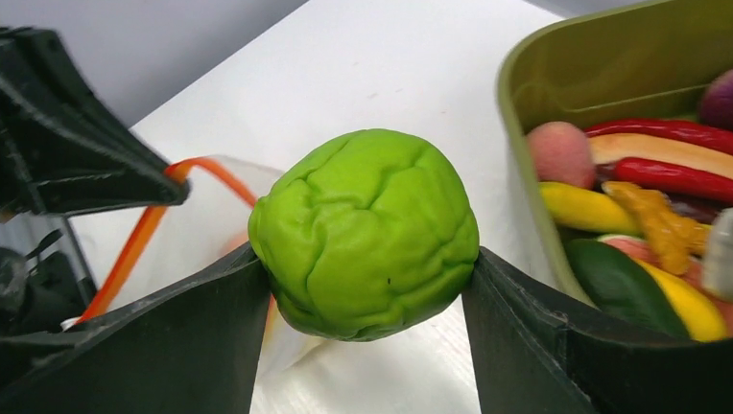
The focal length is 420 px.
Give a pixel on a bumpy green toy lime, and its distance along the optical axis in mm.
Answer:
(364, 225), 104 mm

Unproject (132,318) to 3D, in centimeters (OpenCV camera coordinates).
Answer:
(-4.4, 2.1, 7.8)

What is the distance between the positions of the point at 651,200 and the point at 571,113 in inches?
4.74

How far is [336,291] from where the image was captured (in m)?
0.104

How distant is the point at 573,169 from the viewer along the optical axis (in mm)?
360

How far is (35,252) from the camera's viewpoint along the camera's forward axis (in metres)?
0.548

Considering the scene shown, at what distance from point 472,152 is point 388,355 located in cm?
25.0

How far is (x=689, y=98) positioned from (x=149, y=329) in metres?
0.508

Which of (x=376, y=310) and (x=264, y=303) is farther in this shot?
(x=264, y=303)

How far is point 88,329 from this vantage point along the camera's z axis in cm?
7.1

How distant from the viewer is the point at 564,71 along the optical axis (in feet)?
1.202

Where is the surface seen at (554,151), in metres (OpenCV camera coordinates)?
(0.166, -0.049, 0.361)

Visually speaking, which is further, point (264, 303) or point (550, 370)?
point (264, 303)

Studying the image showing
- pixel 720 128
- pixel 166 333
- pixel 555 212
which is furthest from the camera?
pixel 720 128

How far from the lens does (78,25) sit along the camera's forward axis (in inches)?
22.57

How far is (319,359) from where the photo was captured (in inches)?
16.38

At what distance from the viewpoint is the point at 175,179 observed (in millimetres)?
261

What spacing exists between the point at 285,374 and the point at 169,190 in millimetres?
242

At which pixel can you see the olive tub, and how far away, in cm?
(642, 50), 35.7 cm
